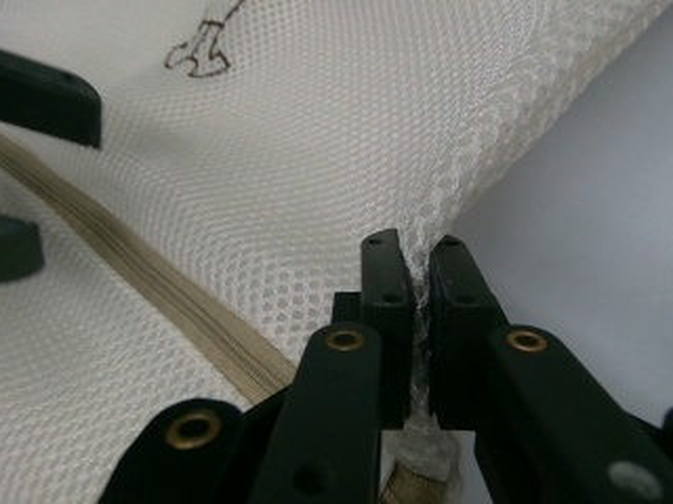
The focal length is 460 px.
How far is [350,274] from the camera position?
121 millimetres

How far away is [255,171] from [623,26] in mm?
124

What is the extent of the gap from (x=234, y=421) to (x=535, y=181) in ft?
0.395

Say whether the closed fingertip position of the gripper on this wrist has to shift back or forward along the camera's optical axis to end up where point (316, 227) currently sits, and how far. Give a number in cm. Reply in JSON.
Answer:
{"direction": "forward", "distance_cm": 3.3}

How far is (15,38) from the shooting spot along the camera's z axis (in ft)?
0.942

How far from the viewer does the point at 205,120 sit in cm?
19.6

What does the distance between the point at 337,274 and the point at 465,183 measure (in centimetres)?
4.2

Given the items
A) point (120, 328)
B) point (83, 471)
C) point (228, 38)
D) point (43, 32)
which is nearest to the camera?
point (83, 471)

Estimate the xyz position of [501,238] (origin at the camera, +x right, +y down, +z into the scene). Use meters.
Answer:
(0.050, -0.004, 0.135)

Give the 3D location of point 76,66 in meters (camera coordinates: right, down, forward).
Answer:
(-0.139, -0.100, 0.254)

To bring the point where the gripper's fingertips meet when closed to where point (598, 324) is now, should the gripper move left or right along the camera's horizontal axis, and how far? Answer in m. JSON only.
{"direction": "right", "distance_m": 0.052}

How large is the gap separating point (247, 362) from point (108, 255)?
0.283 feet

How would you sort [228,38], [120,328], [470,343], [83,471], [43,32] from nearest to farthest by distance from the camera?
[470,343]
[83,471]
[120,328]
[228,38]
[43,32]

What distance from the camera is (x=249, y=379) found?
106mm

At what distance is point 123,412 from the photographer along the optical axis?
0.374 feet

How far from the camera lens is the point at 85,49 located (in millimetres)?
259

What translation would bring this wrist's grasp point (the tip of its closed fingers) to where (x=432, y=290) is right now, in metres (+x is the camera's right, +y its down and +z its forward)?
(0.002, 0.001, -0.024)

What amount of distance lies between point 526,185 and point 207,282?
102 millimetres

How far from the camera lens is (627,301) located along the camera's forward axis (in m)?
0.115

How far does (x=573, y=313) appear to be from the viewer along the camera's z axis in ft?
0.387

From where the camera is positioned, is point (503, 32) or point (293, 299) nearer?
point (293, 299)

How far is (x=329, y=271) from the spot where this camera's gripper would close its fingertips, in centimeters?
2.2

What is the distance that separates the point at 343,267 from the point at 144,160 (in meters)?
0.109

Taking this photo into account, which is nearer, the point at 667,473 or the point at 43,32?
the point at 667,473

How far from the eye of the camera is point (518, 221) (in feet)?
0.447

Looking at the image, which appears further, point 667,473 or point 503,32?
point 503,32

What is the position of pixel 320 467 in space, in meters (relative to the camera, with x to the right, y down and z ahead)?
(-0.002, 0.023, 0.049)
